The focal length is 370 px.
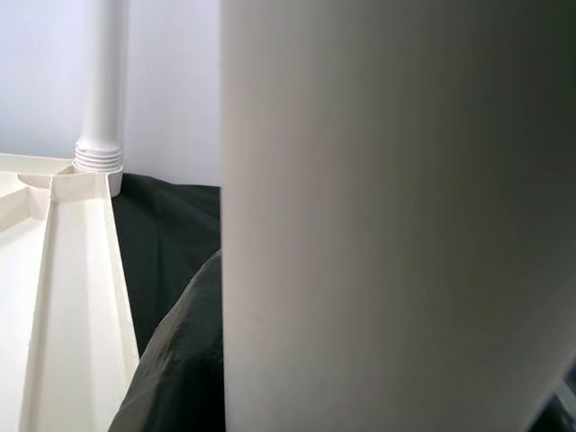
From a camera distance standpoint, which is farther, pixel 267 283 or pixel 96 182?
pixel 96 182

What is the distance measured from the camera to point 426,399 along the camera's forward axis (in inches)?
2.45

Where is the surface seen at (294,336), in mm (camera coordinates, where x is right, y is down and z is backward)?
(1, 21, -61)

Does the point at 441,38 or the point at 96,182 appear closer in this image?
the point at 441,38

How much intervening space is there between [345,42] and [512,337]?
0.053 metres

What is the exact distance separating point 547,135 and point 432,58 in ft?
0.062

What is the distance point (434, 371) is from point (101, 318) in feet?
0.813

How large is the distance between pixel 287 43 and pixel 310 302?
0.039 meters

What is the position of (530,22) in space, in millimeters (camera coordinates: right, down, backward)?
(30, -23, -45)

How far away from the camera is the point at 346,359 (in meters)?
0.061

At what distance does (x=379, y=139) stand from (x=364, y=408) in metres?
0.046

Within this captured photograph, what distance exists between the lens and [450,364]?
0.198 feet

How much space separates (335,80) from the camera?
4.9 cm

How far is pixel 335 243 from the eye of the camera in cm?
5.6

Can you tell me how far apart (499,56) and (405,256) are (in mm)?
29

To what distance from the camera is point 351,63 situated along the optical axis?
0.158 ft

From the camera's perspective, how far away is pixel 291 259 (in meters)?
0.059

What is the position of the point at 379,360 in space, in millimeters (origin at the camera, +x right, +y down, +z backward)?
(15, 25, -60)

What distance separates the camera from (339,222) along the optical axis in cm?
5.5

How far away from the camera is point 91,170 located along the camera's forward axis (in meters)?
0.436

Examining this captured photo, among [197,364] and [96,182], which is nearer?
[197,364]
